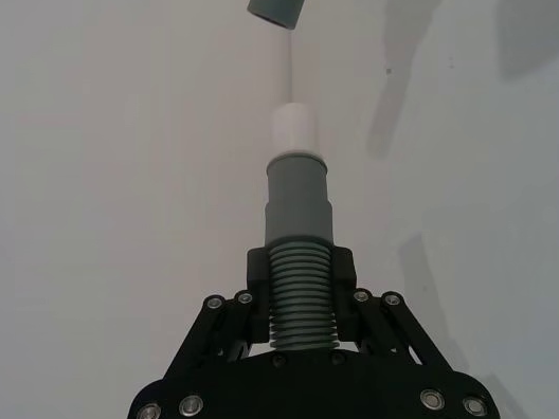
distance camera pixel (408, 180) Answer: 26.5 cm
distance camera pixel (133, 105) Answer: 41.1 cm
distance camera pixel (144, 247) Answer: 38.4 cm
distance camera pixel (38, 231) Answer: 38.3 cm
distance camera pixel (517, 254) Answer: 19.6 cm
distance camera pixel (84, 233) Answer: 38.7 cm
